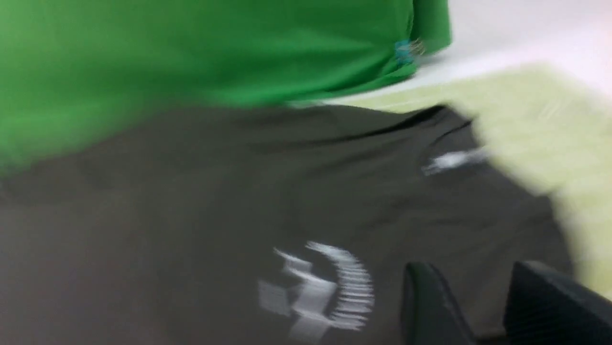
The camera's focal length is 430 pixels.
What's the camera depth reading for the surface at (x=453, y=129)? [cm]
Answer:
about 48.8 cm
Depth of the surface at (x=160, y=77) from the viewer? [cm]
Answer:
about 63.1 cm
Which of the surface at (x=489, y=17) and the surface at (x=268, y=181) is at the front, depth-wise?
Answer:
the surface at (x=268, y=181)
